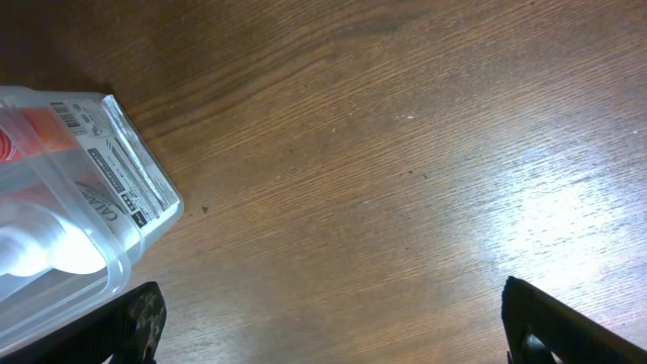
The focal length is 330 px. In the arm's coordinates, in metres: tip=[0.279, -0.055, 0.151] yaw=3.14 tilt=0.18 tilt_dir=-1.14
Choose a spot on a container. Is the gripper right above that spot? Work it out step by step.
Container: pixel (91, 200)
Where the gripper would land: (337, 170)
Error right in the picture ≈ -0.132 m
Error up in the picture ≈ 0.001 m
Picture right, in the arm's axes = (cos(yaw), sin(yaw)) = (cos(3.14), sin(3.14)) = (-1.000, 0.002)
Picture up, in the arm's axes = (-sin(yaw), cos(yaw)) = (-0.002, -1.000)
Move = error right · picture right + error up · picture up = -0.132 · (-1.000, 0.002) + 0.001 · (-0.002, -1.000) = (0.132, -0.001) m
Target = tip + move = (0.279, -0.055) + (0.132, -0.001) = (0.411, -0.056) m
Length of the move = √(0.132² + (-0.001)²) = 0.132 m
Lined up (within 0.02 m)? 0.132 ≥ 0.02, so no
